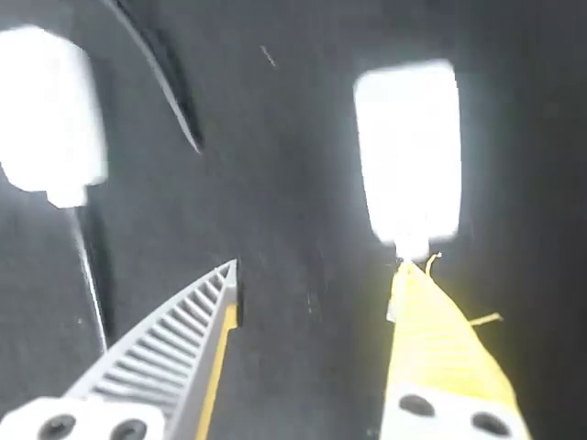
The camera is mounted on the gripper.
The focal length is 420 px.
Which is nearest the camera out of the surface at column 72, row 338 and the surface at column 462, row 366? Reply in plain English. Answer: Of the surface at column 72, row 338 and the surface at column 462, row 366, the shallower in depth is the surface at column 462, row 366.
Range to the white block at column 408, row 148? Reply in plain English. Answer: The distance from the camera to the white block at column 408, row 148 comes out to 15.2 centimeters.
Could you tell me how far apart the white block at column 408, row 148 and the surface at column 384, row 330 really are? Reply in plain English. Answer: The segment joining the white block at column 408, row 148 and the surface at column 384, row 330 has a length of 7.0 centimeters.
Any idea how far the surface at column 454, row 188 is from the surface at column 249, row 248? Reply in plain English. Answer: Between the surface at column 454, row 188 and the surface at column 249, row 248, the distance is 8.0 centimeters.
